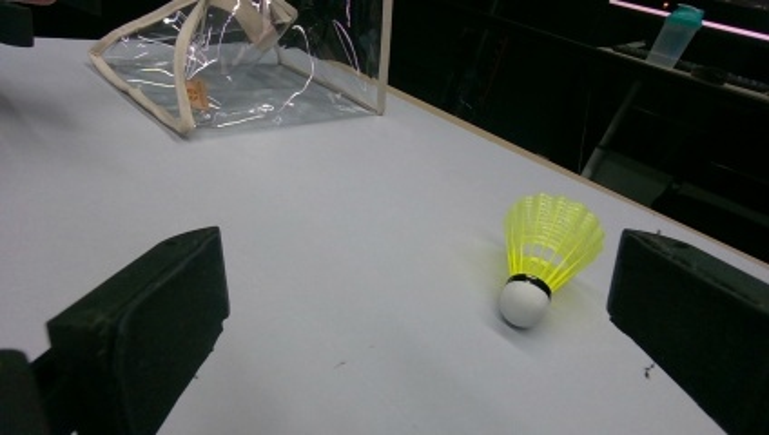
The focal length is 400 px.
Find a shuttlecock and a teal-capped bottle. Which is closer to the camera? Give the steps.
Shuttlecock: pixel (546, 254), depth ≈ 23.7 cm
Teal-capped bottle: pixel (677, 33), depth ≈ 99.5 cm
Comparison: 23.7 < 99.5
Closer to the camera: shuttlecock
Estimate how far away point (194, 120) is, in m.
0.35
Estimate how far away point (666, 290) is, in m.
0.07
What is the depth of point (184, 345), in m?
0.07
